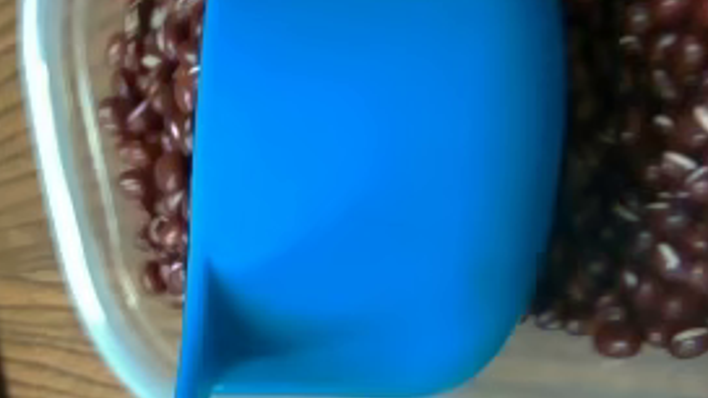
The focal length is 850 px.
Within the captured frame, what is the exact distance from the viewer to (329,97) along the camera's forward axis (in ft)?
0.36

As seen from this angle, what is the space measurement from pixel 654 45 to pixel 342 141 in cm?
6.0

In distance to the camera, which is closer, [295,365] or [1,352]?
[295,365]

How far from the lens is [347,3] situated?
0.11 m

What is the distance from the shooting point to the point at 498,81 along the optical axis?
0.11 m

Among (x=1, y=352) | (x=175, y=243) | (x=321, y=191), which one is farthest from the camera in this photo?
(x=1, y=352)

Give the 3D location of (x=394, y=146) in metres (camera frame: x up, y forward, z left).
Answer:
(0.006, 0.109, -0.005)

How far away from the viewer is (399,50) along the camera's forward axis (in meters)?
0.11

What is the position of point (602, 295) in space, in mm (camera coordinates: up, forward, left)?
(-17, 150, -41)

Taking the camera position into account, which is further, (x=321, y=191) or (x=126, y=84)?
(x=126, y=84)

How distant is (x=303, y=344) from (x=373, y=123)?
2.9 centimetres

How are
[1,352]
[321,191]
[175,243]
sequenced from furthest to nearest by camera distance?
[1,352], [175,243], [321,191]

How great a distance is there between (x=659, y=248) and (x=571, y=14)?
4.0 cm

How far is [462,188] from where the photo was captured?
0.364 ft

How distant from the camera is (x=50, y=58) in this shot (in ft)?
0.55

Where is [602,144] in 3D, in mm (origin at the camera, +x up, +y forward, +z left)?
(8, 150, -40)

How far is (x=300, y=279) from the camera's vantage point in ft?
0.35

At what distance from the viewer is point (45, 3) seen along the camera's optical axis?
0.17 metres

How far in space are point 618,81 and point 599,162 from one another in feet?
0.04

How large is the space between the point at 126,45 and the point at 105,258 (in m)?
0.04

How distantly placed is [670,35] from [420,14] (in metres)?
0.05

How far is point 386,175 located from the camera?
0.357 ft
